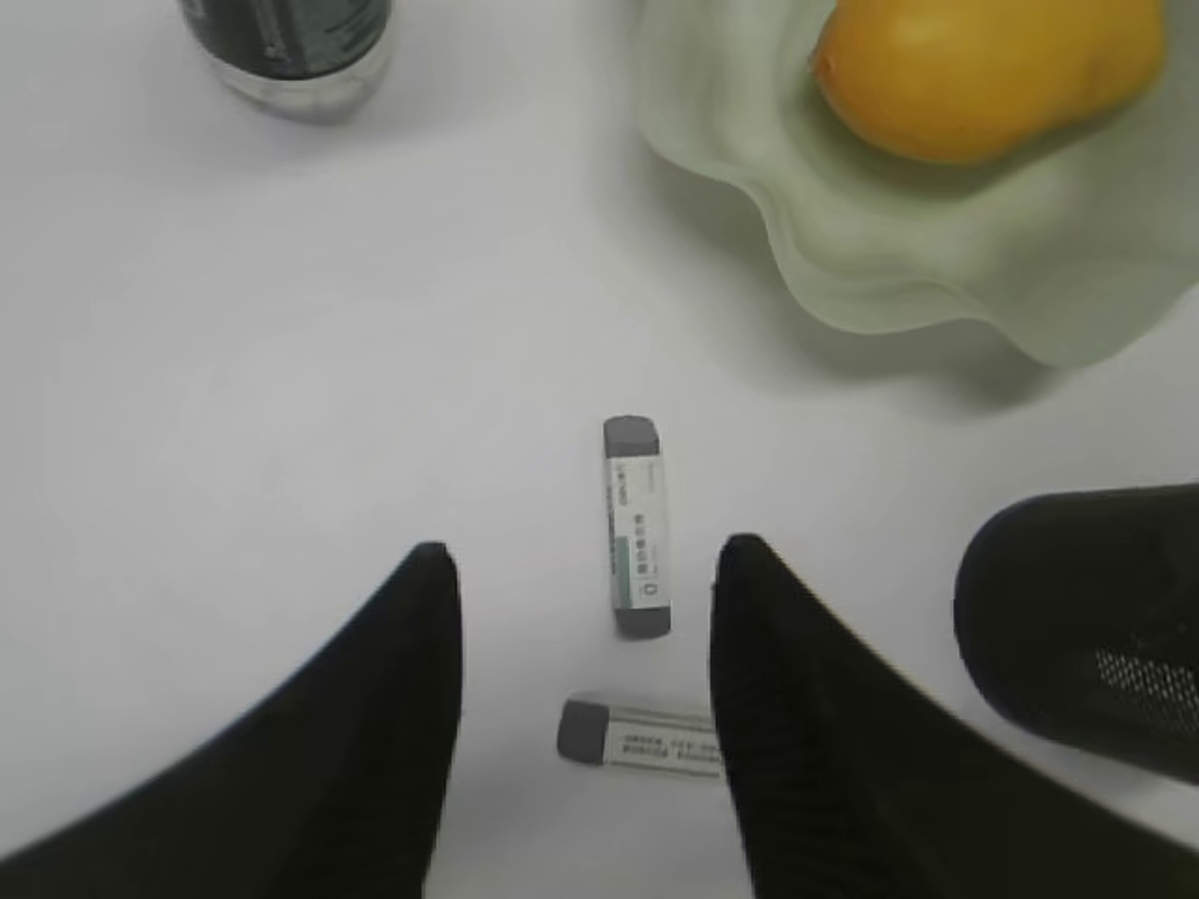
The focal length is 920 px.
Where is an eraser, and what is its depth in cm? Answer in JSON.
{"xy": [639, 532], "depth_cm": 26.5}
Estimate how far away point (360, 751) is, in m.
0.073
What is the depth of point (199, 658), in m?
0.251
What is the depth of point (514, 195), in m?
0.284
